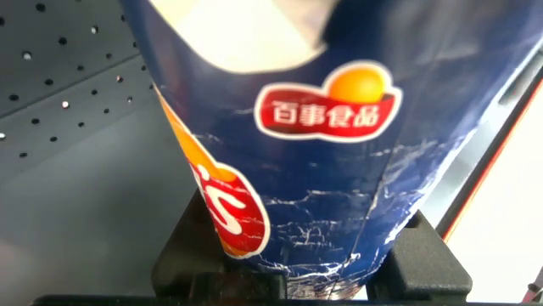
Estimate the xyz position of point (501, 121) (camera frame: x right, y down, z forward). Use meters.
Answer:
(0.279, -0.042, 0.335)

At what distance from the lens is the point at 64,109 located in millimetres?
232

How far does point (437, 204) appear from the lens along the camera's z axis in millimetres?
257

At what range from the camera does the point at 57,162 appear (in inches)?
9.57

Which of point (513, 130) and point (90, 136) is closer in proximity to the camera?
point (90, 136)

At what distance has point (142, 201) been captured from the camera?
0.758 ft

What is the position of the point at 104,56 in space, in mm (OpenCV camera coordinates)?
(-139, -83, 230)

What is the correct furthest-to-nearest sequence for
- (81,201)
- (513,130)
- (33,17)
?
1. (513,130)
2. (81,201)
3. (33,17)

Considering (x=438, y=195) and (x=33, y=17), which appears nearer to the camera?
(x=33, y=17)

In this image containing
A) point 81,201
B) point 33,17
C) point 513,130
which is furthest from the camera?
point 513,130

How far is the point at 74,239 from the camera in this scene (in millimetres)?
211

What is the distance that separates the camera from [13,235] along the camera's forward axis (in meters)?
0.21

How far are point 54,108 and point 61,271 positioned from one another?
5.04 inches

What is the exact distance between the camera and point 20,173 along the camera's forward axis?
235mm

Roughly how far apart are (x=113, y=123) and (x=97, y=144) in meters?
0.03

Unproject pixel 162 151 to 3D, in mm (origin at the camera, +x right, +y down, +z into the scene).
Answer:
(-101, -4, 259)

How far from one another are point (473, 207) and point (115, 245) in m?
0.32

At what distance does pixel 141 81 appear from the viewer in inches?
10.64

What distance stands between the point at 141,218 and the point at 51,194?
0.261 feet

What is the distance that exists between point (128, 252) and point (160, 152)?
91 millimetres

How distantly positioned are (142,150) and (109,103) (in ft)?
0.18

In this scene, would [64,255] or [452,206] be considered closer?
[64,255]

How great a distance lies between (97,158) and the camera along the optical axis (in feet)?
0.82
